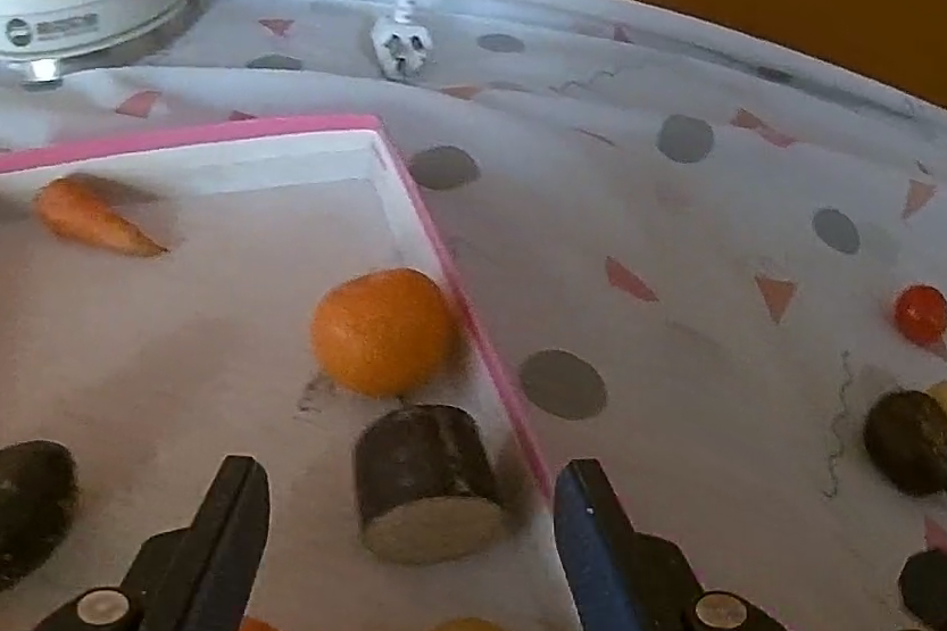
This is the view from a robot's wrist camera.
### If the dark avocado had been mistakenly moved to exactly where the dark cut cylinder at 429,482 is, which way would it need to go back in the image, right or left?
left

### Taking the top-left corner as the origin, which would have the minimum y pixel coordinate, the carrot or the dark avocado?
the carrot

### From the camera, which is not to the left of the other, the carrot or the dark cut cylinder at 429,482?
the dark cut cylinder

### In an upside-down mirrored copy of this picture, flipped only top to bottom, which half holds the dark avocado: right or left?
left

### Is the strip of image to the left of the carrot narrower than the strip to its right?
yes

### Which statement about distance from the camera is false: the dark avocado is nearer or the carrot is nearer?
the carrot is nearer

